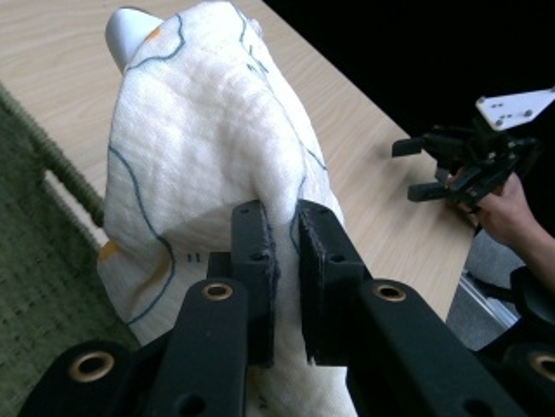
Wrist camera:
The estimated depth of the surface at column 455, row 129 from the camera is 51.1 centimetres.
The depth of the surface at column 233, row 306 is 6.7 centimetres.
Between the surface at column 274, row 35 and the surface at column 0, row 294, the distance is 51.3 centimetres.
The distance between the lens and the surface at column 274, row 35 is 58.9 centimetres.
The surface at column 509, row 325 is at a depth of 149.9 centimetres.
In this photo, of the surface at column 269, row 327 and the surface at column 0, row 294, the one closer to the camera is the surface at column 269, row 327.
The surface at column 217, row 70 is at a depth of 11.0 centimetres.
